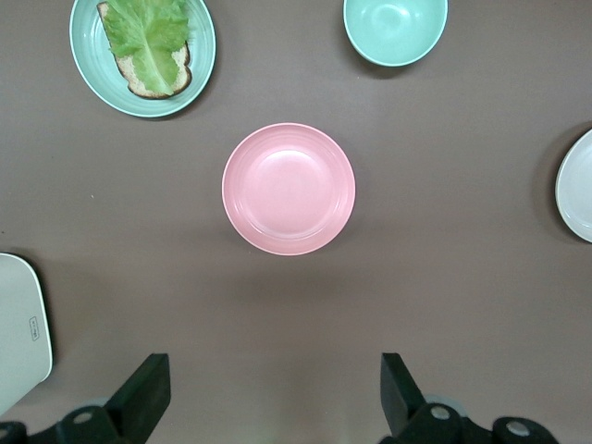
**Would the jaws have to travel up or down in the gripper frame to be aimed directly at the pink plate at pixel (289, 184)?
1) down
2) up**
2

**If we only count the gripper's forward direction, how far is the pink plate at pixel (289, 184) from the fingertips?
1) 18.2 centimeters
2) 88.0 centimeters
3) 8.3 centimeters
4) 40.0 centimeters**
4

